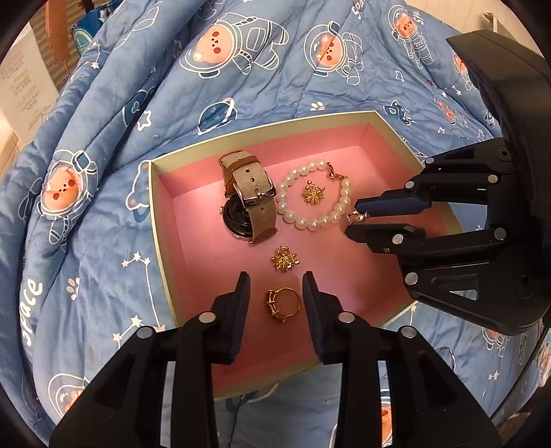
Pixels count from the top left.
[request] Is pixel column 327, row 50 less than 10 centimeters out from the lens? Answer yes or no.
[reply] no
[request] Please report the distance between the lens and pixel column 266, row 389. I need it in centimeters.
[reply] Somewhere near 10.7 centimeters.
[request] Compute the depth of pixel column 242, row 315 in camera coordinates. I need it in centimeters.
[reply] About 9.0 centimeters from the camera.
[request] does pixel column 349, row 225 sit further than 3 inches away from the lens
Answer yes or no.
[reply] yes
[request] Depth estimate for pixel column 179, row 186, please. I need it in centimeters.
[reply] Maybe 15.7 centimeters.
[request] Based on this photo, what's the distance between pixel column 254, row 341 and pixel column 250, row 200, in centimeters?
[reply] Roughly 9.0 centimeters in a straight line.
